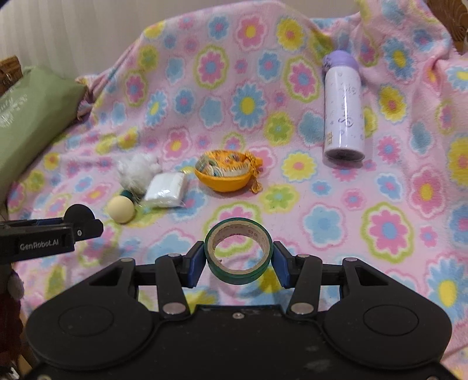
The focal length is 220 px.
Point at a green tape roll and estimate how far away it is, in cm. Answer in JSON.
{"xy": [234, 226], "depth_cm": 14.9}
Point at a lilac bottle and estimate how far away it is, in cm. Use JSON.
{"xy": [343, 108], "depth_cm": 28.1}
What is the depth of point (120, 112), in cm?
42.8
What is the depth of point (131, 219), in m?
0.28
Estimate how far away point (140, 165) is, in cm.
30.8
